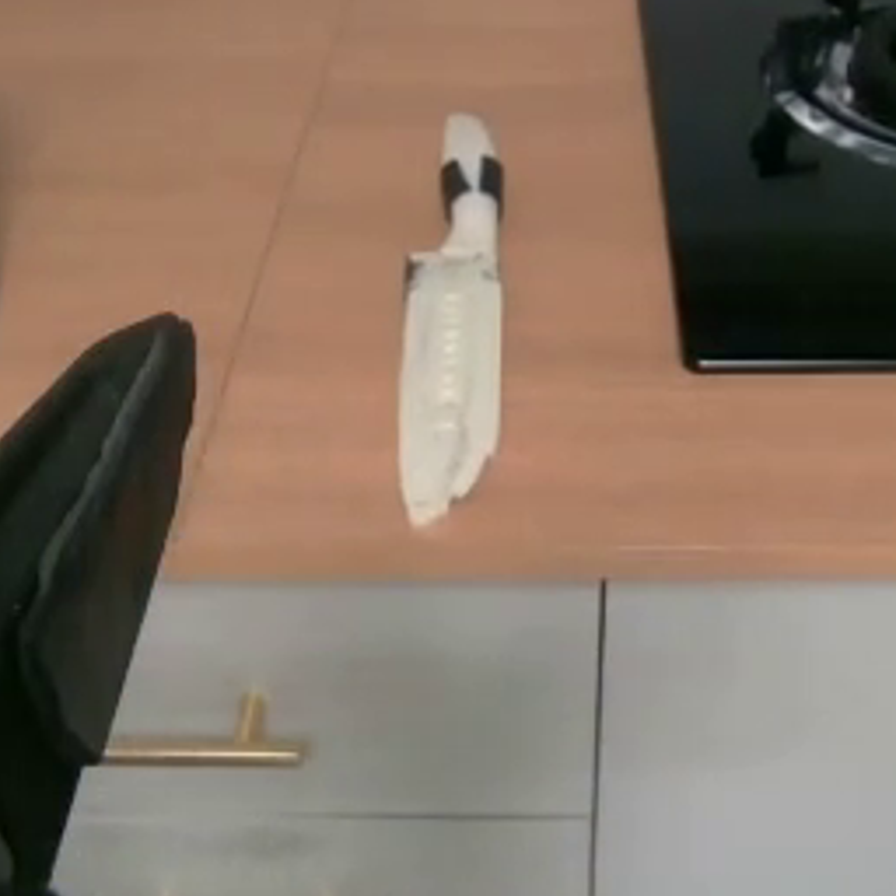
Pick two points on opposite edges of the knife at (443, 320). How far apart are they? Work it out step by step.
True size ≈ 3.9 cm
Endpoints: (404, 320), (502, 320)
Size in pixels = 502 - 404 = 98 px
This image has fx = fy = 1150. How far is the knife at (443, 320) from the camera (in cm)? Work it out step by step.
Distance = focal length · true size / size in pixels = 1150 · 3.9 / 98 = 45.8 cm
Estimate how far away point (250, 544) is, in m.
0.386
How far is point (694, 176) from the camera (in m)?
0.524
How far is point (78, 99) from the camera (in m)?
0.590
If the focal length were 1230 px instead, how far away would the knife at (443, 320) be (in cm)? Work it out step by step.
Distance = focal length · true size / size in pixels = 1230 · 3.9 / 98 = 48.9 cm
